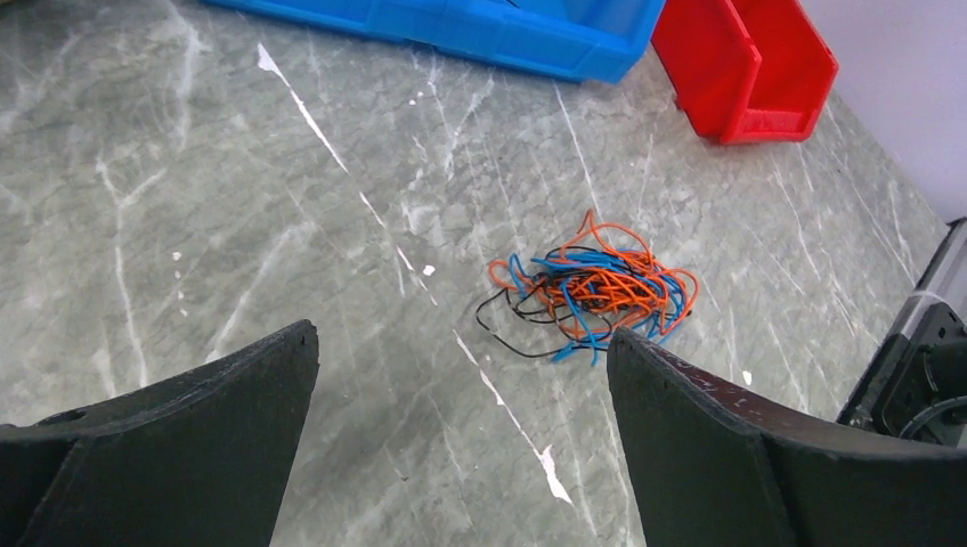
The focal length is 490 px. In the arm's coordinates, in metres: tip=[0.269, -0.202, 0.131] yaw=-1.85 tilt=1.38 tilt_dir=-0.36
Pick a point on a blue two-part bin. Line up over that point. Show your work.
Blue two-part bin: pixel (575, 40)
Spot straight below the gripper: (382, 410)
Offset right in the picture: about 0.096 m
Offset up in the picture: about 0.247 m
Picture right, in the arm's axes = (cos(yaw), sin(yaw)) = (cos(-1.85), sin(-1.85)) = (-0.276, -0.961)
Picture up, in the arm's axes = (-sin(yaw), cos(yaw)) = (0.961, -0.276)
Move = offset right * picture right + offset up * picture up = 0.096 * (-0.276, -0.961) + 0.247 * (0.961, -0.276) = (0.211, -0.160) m
New position = tip + move = (0.269, -0.202) + (0.211, -0.160) = (0.480, -0.362) m
Distance to move = sqrt(0.211^2 + (-0.160)^2) = 0.265 m
Lined up before the move (within 0.02 m)? 0.265 >= 0.02, so no
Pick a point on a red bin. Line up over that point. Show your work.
Red bin: pixel (747, 57)
Spot straight below the gripper: (382, 410)
Offset right in the picture: about 0.240 m
Offset up in the picture: about 0.274 m
Picture right, in the arm's axes = (cos(yaw), sin(yaw)) = (cos(-1.85), sin(-1.85)) = (-0.276, -0.961)
Picture up, in the arm's axes = (-sin(yaw), cos(yaw)) = (0.961, -0.276)
Move = offset right * picture right + offset up * picture up = 0.240 * (-0.276, -0.961) + 0.274 * (0.961, -0.276) = (0.197, -0.306) m
New position = tip + move = (0.269, -0.202) + (0.197, -0.306) = (0.466, -0.508) m
Distance to move = sqrt(0.197^2 + (-0.306)^2) = 0.364 m
Lined up before the move (within 0.02 m)? 0.364 >= 0.02, so no
